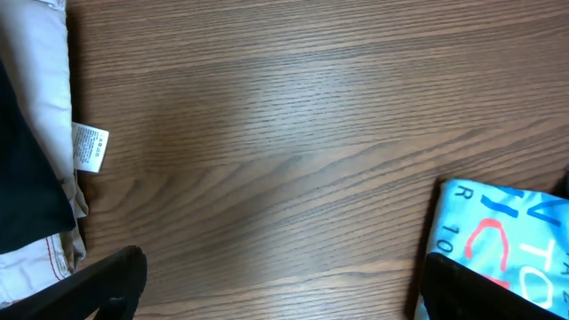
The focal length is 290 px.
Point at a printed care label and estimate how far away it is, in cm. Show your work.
Location: (90, 147)
Opposite edges: (82, 171), (91, 126)
Size in pixels = sqrt((91 - 82)^2 + (171 - 126)^2) = 46 px
True size ≈ 3.8 cm
Depth = focal length * true size / size in pixels = 290 * 3.8 / 46 = 24.0 cm
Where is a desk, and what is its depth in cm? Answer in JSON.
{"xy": [293, 133], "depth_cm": 26.6}
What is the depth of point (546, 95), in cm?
29.1
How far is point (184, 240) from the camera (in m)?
0.267
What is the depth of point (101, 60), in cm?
24.0
